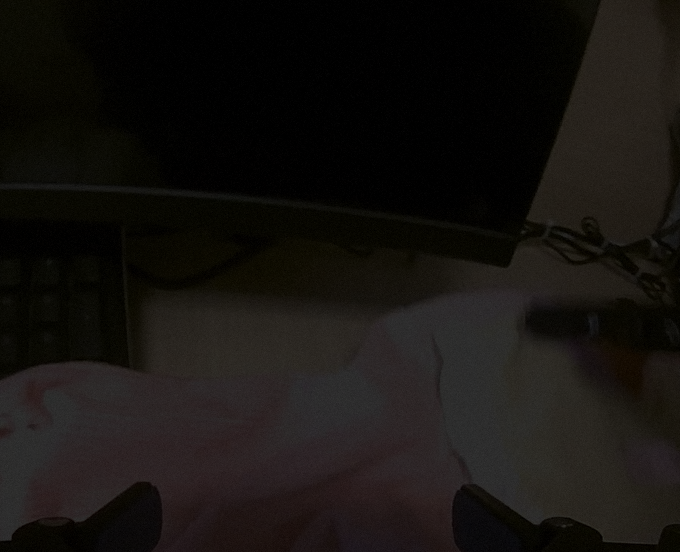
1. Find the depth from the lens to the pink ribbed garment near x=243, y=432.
21.5 centimetres
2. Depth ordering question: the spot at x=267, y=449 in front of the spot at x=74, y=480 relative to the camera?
no
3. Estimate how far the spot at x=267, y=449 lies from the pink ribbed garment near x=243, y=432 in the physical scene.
1.2 centimetres
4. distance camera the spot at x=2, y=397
17.7 centimetres
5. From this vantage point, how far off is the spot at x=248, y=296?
33.4 centimetres
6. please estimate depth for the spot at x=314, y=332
32.5 centimetres
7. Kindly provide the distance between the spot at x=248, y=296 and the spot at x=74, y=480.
17.3 centimetres
